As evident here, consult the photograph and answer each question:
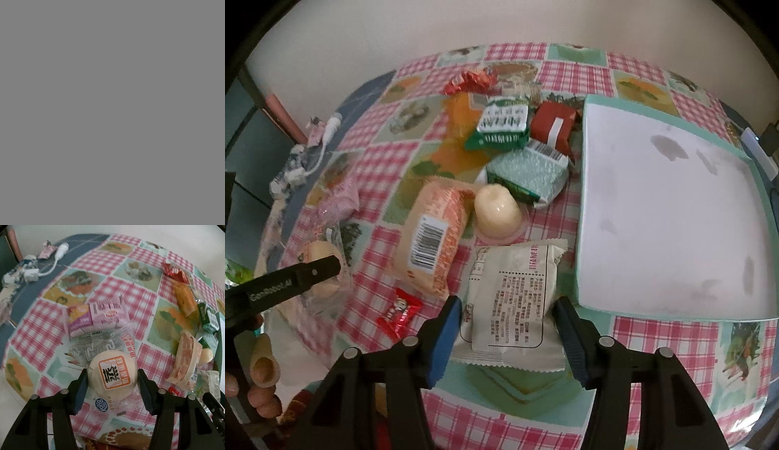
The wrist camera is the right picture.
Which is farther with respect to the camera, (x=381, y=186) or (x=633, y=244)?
(x=381, y=186)

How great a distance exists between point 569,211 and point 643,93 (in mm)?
276

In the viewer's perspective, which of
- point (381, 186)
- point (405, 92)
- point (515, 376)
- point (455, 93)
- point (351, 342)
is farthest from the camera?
point (405, 92)

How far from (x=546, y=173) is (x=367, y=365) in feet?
0.55

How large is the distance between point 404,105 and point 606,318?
0.43 meters

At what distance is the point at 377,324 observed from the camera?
15.6 cm

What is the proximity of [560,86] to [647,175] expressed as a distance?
18.9 centimetres

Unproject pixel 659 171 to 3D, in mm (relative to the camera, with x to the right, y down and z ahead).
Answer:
(159, -76, 169)

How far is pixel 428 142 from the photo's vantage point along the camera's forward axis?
23.5 cm

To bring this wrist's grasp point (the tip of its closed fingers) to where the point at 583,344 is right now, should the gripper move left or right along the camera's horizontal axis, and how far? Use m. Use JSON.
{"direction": "right", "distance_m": 0.029}

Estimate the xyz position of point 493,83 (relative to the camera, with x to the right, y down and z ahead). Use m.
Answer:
(-0.016, -0.218, 0.228)

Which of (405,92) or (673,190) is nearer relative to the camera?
(673,190)

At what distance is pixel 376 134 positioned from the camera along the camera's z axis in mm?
275

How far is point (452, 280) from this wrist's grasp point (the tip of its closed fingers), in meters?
0.06

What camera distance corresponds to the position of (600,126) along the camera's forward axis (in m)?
0.20

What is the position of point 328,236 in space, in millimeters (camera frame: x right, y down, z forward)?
(-182, -8, 163)

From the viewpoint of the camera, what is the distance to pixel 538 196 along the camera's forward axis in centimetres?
15.5

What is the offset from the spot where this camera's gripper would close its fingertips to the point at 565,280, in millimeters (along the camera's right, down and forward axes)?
(43, -10, 23)

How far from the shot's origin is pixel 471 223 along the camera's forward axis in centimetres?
18.1

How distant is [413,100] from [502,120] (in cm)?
27.4

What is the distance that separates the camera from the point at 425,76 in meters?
0.33

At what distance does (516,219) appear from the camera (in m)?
0.16

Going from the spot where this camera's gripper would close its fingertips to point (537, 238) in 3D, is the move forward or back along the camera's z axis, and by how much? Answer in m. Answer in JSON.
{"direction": "forward", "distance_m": 0.039}

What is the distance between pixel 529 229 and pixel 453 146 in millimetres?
133

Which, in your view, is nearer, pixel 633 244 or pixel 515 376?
pixel 515 376

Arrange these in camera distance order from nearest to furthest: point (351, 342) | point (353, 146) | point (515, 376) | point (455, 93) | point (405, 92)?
point (515, 376), point (351, 342), point (455, 93), point (353, 146), point (405, 92)

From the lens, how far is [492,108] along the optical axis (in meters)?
0.16
